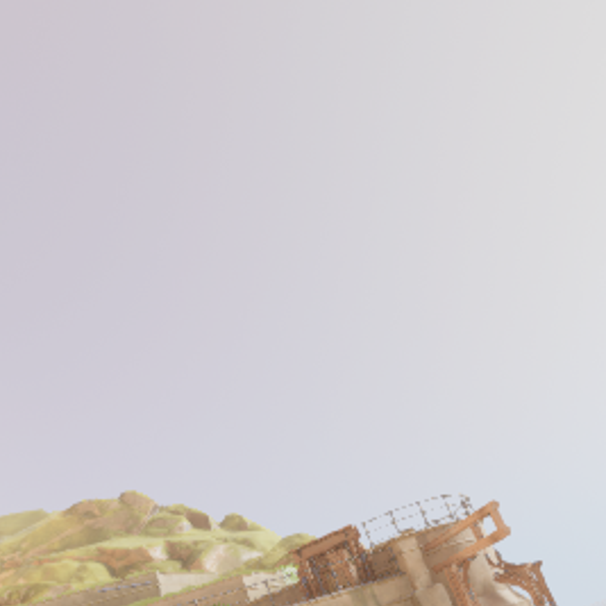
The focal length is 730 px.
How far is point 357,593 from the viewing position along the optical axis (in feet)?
66.7

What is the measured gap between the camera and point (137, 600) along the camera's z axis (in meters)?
26.4

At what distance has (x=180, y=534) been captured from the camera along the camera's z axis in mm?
38107

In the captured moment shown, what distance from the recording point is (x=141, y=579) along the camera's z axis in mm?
26920

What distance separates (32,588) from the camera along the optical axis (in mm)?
29243

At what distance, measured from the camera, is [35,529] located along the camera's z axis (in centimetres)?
3823

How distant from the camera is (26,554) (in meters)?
36.4

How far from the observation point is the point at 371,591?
20.5 m
